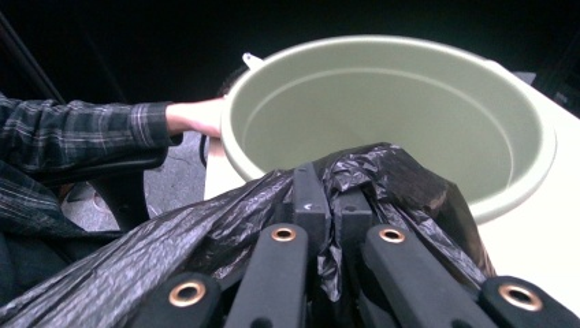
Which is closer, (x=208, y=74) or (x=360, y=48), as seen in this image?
(x=360, y=48)

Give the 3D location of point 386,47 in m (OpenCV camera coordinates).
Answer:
(0.091, -0.110, 0.279)

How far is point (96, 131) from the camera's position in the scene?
44.9 cm

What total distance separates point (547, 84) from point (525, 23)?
290 millimetres

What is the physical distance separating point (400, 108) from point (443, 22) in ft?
4.02

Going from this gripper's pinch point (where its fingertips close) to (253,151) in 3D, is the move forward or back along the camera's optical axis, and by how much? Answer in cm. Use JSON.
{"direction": "forward", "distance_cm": 13.3}

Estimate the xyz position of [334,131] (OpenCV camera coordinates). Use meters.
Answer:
(0.047, -0.034, 0.314)

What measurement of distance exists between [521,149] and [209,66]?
1.26 meters

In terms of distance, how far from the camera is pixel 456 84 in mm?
257

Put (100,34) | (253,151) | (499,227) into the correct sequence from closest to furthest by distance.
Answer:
(253,151) < (499,227) < (100,34)

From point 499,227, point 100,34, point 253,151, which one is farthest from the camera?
point 100,34

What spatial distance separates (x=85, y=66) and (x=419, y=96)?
54.87 inches

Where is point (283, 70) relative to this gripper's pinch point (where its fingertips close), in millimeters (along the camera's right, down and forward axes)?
(-14, -92, 158)

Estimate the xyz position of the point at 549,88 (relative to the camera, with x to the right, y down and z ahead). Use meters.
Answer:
(1.190, -0.348, 1.353)

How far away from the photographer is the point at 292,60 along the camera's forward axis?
0.893 ft

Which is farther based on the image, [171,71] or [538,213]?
[171,71]

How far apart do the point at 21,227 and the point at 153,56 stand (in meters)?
1.03

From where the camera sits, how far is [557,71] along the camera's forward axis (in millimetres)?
1295

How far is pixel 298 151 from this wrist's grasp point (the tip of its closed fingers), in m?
0.19

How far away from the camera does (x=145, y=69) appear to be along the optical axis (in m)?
1.26

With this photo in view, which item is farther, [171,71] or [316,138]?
[171,71]

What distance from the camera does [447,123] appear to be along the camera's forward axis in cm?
27.1

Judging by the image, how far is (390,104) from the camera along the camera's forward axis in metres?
0.30

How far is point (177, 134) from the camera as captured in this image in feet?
1.55

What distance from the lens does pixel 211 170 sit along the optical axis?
1.480 feet

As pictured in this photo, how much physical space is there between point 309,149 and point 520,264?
258 millimetres

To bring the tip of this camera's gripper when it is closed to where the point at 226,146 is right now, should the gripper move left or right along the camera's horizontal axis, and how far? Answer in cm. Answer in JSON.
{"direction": "left", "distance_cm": 4.9}
